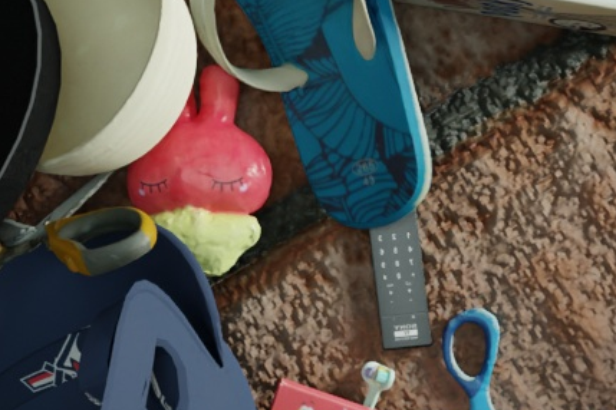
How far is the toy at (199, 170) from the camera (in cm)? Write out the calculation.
Edge pixels: (238, 85), (128, 200)
Physical size: about 9.8 cm
Size in the image = sqrt((238 - 128)^2 + (200 - 85)^2) = 159 px
Focal length: about 1320 px
Depth = focal length * physical size / size in the image = 1320 * 9.8 / 159 = 81.4 cm
